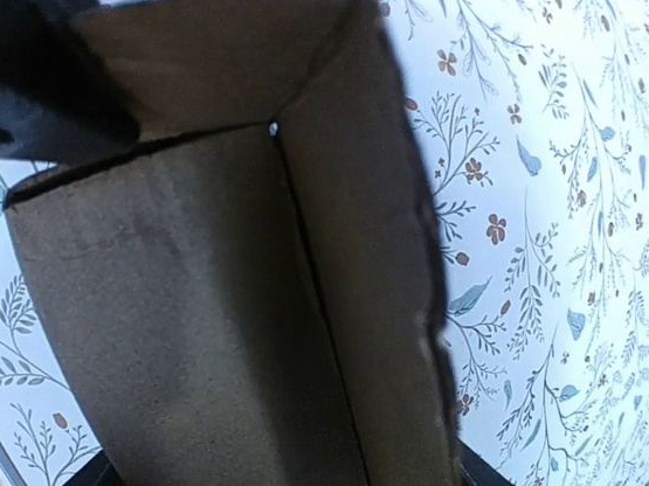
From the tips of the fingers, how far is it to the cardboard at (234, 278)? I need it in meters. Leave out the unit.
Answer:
0.060
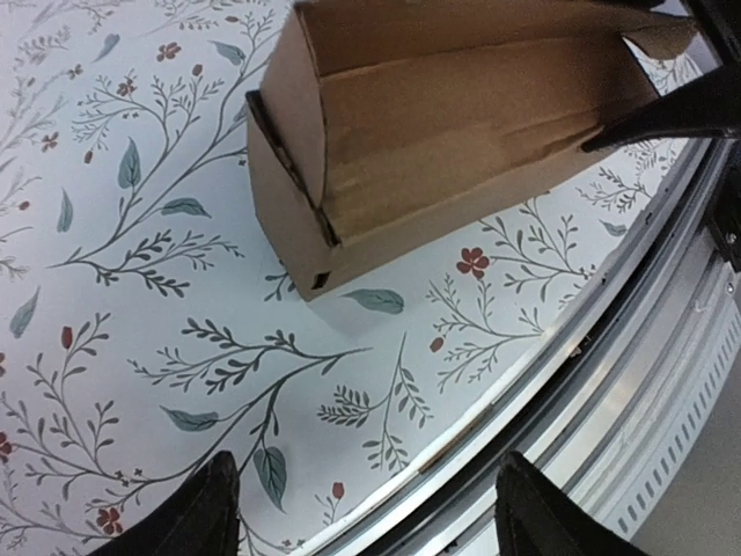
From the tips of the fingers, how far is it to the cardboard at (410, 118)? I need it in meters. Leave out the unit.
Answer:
0.094
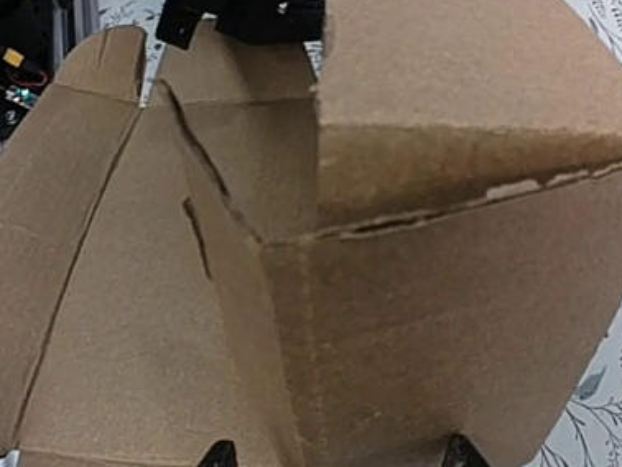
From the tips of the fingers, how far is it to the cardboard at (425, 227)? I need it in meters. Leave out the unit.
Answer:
0.056
